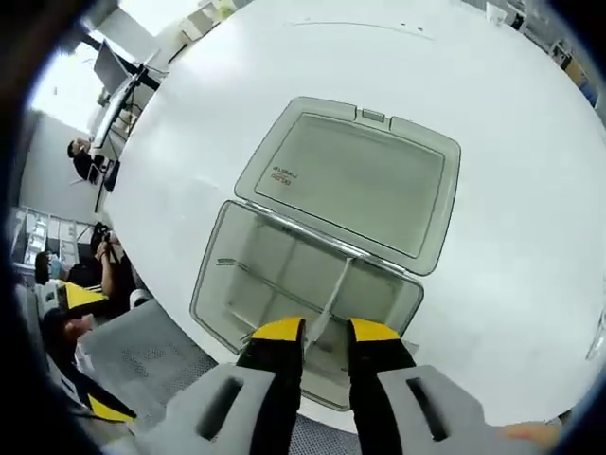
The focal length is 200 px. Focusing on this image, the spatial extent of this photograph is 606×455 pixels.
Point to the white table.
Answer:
(511, 190)

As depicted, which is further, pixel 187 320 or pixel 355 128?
pixel 187 320

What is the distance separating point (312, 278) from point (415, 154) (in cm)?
13.9

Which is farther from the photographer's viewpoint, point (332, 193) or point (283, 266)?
point (283, 266)

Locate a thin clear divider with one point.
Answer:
[331,294]

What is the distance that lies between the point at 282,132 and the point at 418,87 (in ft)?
0.555

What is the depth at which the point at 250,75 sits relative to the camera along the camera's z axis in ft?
0.762

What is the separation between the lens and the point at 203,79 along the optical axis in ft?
0.895

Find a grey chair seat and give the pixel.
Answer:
(142,355)

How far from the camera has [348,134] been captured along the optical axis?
0.533 ft

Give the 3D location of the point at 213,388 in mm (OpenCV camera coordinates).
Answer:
(-31, 45, 38)

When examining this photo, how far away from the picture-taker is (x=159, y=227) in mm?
236

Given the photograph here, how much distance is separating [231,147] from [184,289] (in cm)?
19.1

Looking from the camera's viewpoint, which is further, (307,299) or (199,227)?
(199,227)

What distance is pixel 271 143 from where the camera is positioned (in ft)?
0.545

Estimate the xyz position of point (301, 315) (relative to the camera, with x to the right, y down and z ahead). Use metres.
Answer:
(-0.016, 0.076, 0.170)

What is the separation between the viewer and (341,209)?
150 millimetres

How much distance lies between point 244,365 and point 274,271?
128 mm

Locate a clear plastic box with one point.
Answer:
[248,301]

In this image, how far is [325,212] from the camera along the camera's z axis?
15.0cm

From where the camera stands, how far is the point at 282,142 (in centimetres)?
17.0
